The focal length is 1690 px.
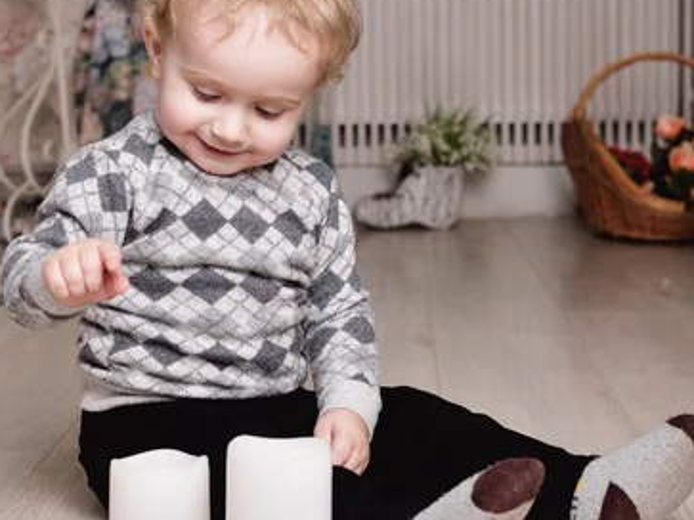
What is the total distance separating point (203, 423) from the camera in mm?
1488

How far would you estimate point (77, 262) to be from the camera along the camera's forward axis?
4.17 feet

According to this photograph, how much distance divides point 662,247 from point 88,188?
258 centimetres

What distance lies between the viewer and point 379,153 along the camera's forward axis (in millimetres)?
4604

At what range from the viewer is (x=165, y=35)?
1.46m

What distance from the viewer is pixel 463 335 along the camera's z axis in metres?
2.64

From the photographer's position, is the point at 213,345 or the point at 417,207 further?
the point at 417,207

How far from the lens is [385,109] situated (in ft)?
15.0

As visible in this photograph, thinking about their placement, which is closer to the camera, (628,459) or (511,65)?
(628,459)

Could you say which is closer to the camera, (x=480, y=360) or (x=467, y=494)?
(x=467, y=494)

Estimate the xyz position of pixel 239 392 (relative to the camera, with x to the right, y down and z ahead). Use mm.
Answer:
(-97, 121, 1534)

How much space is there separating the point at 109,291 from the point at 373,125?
10.9ft

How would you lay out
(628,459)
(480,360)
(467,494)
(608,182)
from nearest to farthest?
(467,494) < (628,459) < (480,360) < (608,182)

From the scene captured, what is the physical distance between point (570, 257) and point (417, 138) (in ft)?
2.69

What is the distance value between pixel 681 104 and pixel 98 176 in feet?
10.6

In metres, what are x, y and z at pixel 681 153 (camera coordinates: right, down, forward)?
(0.77, -0.24, 3.95)

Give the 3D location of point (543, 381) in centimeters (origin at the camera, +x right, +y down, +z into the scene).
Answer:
(26, 16, 225)

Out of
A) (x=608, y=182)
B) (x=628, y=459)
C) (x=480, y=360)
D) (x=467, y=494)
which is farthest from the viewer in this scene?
(x=608, y=182)

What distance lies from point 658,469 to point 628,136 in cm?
323

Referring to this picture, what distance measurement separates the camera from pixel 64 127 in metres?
3.94

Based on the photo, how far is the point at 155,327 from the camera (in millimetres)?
1505

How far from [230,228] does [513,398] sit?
72 cm

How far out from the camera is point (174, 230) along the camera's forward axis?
1506 millimetres
